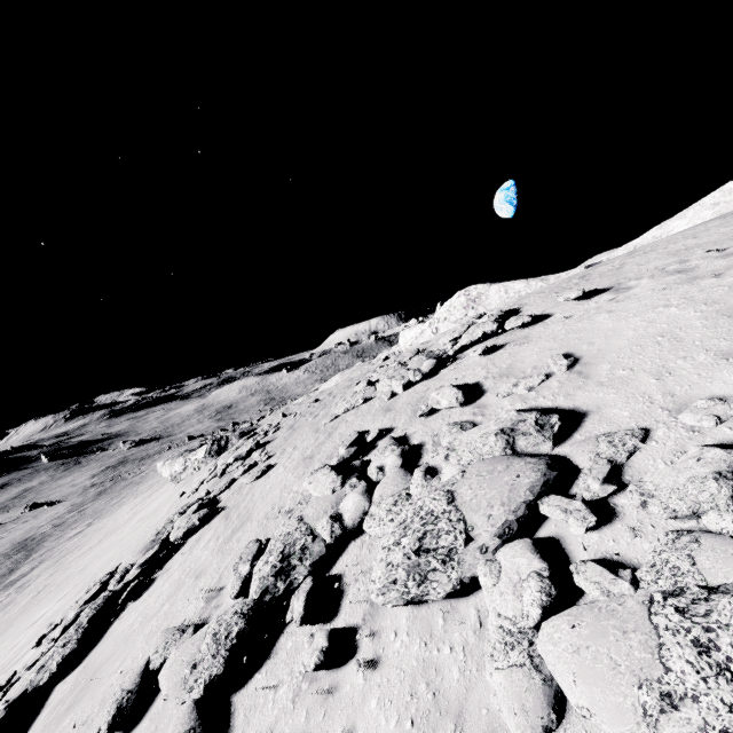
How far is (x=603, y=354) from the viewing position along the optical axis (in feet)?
22.7

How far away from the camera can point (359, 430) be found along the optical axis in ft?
37.4

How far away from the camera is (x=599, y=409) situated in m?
5.79

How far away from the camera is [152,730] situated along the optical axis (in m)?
5.80

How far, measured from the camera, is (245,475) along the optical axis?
14.9m

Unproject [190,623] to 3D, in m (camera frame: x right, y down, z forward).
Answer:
(-3.65, 5.34, 7.61)

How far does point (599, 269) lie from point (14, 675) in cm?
2246

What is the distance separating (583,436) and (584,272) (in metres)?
11.4

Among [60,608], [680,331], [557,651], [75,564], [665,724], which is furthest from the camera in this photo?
[75,564]

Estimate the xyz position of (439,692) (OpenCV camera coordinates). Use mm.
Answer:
(771, 3454, 3885)

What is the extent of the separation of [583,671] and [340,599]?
3.66 meters

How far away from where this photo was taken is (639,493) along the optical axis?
13.1 feet

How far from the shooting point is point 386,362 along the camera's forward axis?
904 inches

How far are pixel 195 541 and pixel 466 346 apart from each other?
35.9 ft

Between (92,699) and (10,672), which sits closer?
(92,699)

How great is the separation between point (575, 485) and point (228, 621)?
6.02 metres

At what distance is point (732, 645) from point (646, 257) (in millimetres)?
11125

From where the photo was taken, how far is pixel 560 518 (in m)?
4.46

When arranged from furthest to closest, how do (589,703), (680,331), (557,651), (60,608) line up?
(60,608)
(680,331)
(557,651)
(589,703)

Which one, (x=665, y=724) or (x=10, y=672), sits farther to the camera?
(x=10, y=672)

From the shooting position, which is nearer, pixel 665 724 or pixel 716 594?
pixel 665 724

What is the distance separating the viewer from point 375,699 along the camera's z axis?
13.9ft

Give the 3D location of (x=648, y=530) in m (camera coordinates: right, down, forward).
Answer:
(3.03, 1.76, 3.94)
